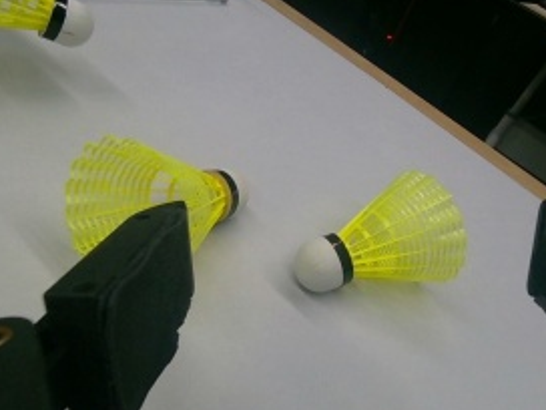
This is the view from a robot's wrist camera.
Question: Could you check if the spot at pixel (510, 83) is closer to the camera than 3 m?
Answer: yes

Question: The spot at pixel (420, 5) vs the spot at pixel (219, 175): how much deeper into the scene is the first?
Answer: about 1.57 m

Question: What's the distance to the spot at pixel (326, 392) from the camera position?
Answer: about 0.18 m

